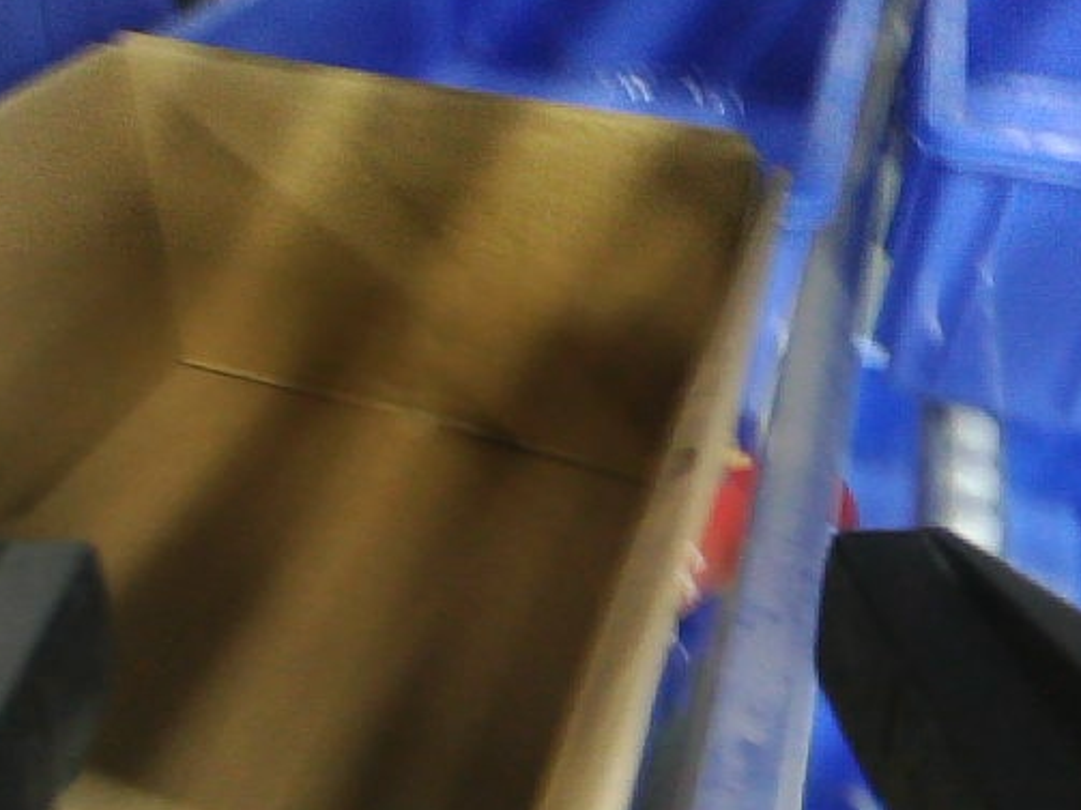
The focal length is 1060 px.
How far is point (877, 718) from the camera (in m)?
0.099
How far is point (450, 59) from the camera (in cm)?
99.6
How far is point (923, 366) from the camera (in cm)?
56.4
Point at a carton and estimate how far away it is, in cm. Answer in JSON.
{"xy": [364, 546], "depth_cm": 50.5}
